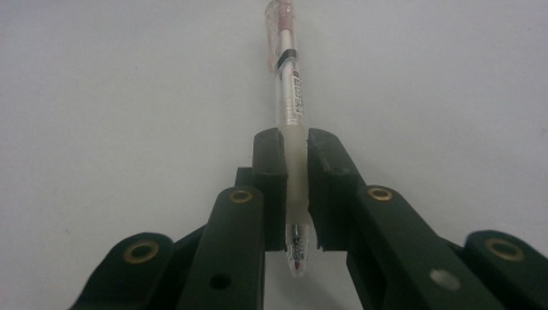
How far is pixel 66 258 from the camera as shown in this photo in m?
0.114

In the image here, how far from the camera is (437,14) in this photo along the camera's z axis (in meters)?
0.179

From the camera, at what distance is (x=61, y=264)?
0.114 m

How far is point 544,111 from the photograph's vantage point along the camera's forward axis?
0.142 m

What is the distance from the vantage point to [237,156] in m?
0.134

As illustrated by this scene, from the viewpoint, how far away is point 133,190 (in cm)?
12.8

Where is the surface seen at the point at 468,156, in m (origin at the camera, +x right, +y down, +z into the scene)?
(0.092, 0.001, 0.131)

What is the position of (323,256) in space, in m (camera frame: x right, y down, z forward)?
(0.019, 0.038, 0.106)

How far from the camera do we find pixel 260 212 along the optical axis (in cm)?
6.8

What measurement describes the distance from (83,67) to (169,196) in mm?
104

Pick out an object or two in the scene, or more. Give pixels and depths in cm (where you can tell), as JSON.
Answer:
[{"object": "white table", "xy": [97, 97], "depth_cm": 15.4}, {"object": "clear pen", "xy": [290, 97]}]

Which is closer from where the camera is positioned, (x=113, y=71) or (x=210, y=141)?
(x=210, y=141)

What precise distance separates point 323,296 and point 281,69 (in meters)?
0.094

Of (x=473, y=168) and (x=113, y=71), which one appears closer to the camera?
(x=473, y=168)

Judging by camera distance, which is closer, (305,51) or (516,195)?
(516,195)

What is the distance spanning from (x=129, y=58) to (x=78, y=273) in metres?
0.119

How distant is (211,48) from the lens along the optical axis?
169 millimetres

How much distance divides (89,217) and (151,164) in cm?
3.4
